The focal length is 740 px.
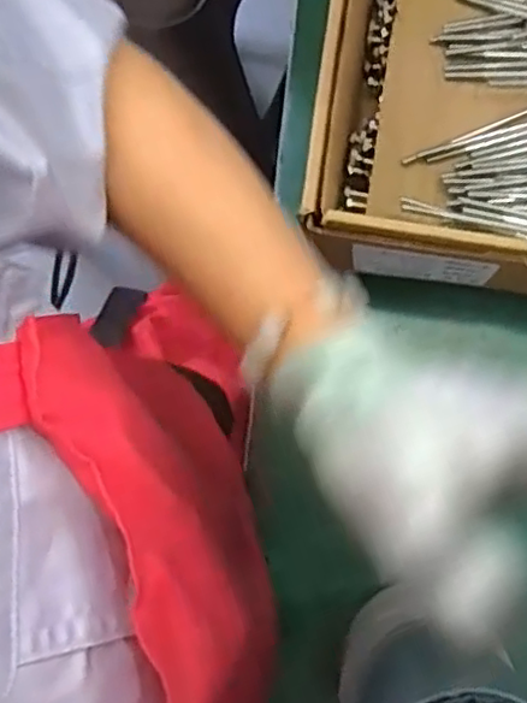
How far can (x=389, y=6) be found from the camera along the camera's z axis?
17.67 inches

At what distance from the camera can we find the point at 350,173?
448 millimetres

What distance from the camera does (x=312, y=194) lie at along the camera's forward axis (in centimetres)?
38.9

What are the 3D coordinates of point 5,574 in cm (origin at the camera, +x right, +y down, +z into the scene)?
(-6.7, 5.8, 21.5)

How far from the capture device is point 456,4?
441mm

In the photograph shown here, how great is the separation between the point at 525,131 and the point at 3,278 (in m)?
0.32

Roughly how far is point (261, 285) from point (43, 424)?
9.4cm

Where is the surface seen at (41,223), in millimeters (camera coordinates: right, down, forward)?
(-75, -45, 267)

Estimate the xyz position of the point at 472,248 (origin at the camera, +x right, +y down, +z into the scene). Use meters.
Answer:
(0.110, -0.054, 0.372)

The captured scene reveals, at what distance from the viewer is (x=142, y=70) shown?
31.2cm

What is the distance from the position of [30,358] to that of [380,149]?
277 millimetres

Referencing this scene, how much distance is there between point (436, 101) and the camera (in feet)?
1.42

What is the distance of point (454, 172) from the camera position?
42.8 cm

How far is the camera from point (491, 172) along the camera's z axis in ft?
1.39

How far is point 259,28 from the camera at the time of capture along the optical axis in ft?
3.96
